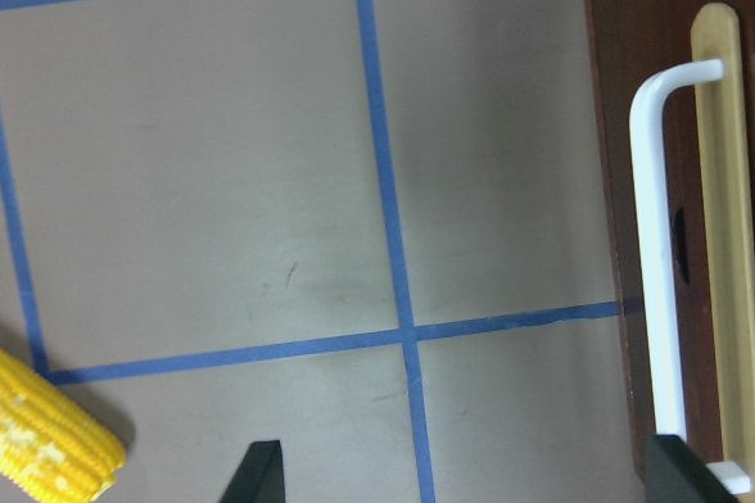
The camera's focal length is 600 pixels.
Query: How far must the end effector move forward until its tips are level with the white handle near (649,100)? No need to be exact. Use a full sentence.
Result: In the pointing direction, the distance still to close between the jaws and the white handle near (649,100) is 7 centimeters.
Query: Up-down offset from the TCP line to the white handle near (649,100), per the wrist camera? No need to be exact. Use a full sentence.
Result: In the gripper frame, the vertical correction needed to align with the white handle near (649,100) is 10 centimeters up.
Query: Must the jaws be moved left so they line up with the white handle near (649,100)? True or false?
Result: False
